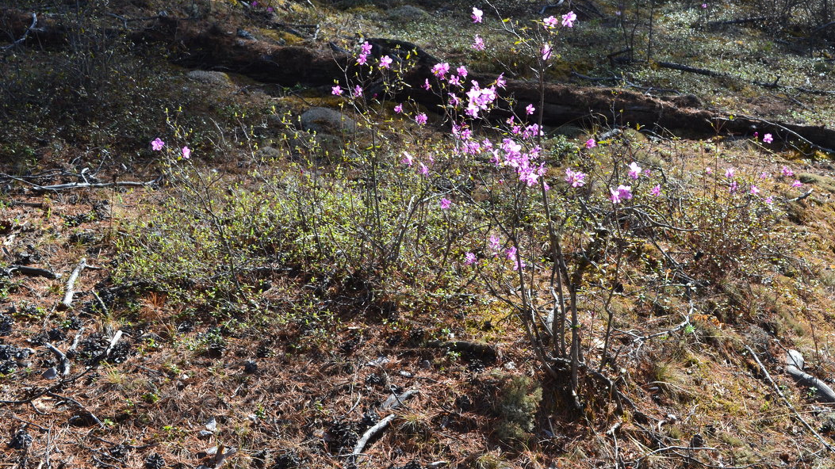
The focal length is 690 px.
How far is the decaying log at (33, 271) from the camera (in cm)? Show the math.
Edges: (6, 268), (61, 275)
Actual span ~ 30.3 cm
Apparent span = sqrt((61 - 6)**2 + (275 - 268)**2) = 55 px
Depth = focal length * actual span / apparent span = 690 * 30.3 / 55 = 380.1 cm
